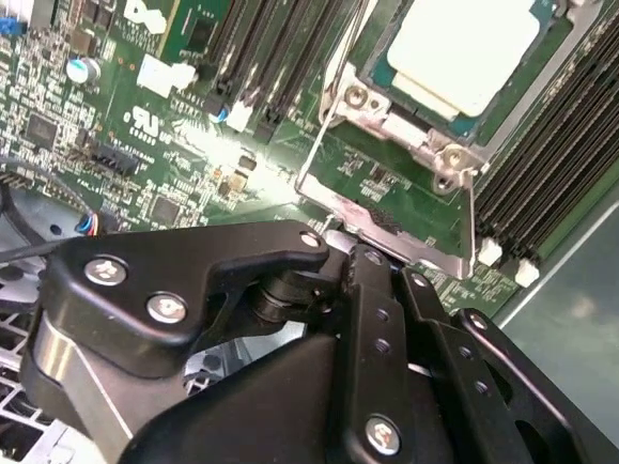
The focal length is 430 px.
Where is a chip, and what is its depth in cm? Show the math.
Pixel: (41, 130)
Endpoints: (27, 127), (55, 136)
Apparent size = sqrt((55 - 27)^2 + (136 - 127)^2) = 29 px
Real size: about 1.2 cm
Depth = focal length * real size / apparent size = 430 * 1.2 / 29 = 17.8 cm
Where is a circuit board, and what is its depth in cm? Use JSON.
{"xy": [200, 171], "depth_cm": 18.3}
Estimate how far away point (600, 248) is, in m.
0.174
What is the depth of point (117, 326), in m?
0.063
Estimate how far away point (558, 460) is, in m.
0.091
